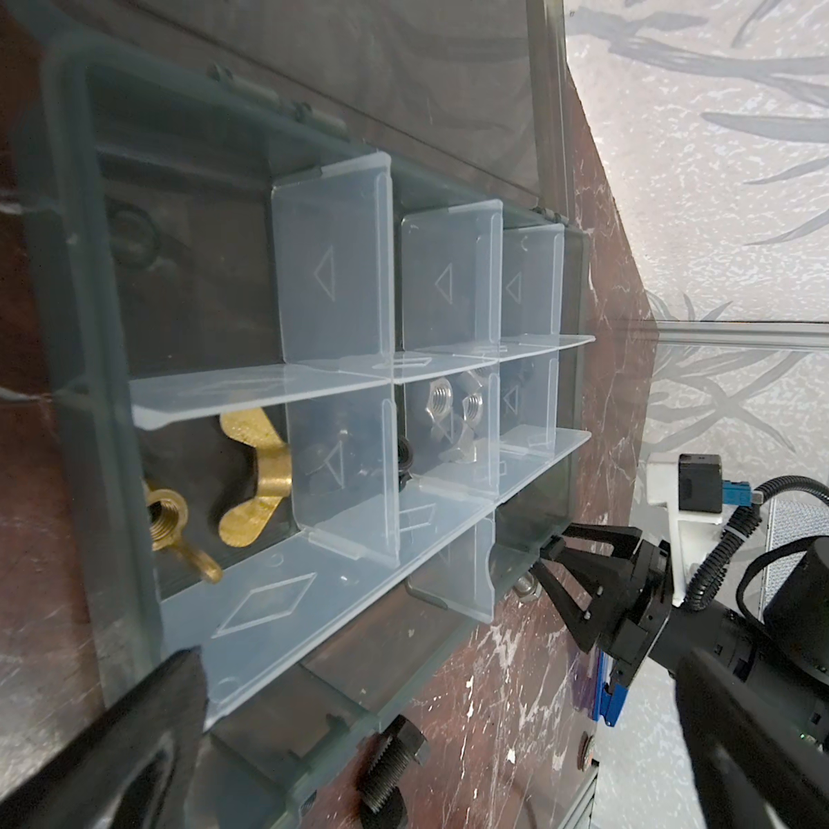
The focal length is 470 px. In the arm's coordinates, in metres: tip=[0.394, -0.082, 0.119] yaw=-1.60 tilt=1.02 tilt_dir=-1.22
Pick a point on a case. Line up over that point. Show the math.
Case: at (186, 235)
Going straight down, the gripper lands at: (208, 572)
Error right in the image ≈ 0.011 m, ignoring height (the point only appears left of the landing spot because of the viewpoint)
Error up in the image ≈ 0.094 m
Image right, in the arm's axes = (cos(yaw), sin(yaw)) = (cos(-1.60), sin(-1.60)) = (-0.029, -1.000)
Image up, in the arm's axes = (-sin(yaw), cos(yaw)) = (1.000, -0.029)
Move = error right × image right + error up × image up = 0.011 × (-0.029, -1.000) + 0.094 × (1.000, -0.029) = (0.094, -0.014) m
Goal = tip + move = (0.394, -0.082) + (0.094, -0.014) = (0.488, -0.096) m
Length of the move = √(0.094² + (-0.014)²) = 0.095 m
Lined up before the move (within 0.02 m)? 0.095 ≥ 0.02, so no
